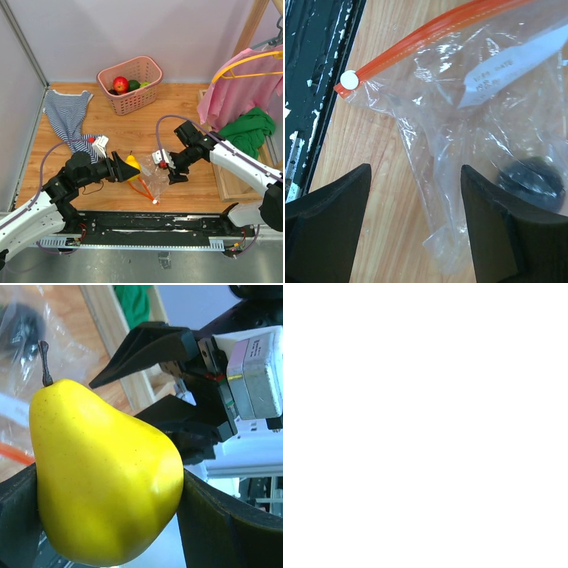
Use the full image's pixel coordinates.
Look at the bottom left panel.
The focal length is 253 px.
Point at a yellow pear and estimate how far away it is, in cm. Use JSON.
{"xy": [102, 479], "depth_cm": 10.0}
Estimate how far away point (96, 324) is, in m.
0.478
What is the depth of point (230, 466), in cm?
79.4
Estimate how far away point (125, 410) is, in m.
0.516
